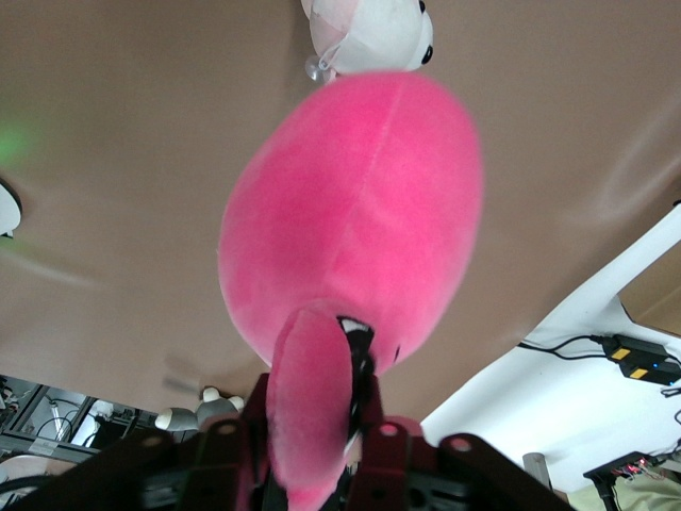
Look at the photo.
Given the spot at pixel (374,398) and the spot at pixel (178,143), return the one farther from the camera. The spot at pixel (178,143) is further away.
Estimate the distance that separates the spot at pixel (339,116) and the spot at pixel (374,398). Roughly 126mm in a straight line.
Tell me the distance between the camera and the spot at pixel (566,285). Maybe 724mm.
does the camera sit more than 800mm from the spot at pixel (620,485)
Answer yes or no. Yes.
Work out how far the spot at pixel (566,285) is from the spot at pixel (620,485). I'd say 988mm.
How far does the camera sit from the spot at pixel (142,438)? I'd estimate 111mm.
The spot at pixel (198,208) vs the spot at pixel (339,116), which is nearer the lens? The spot at pixel (339,116) is closer to the camera.
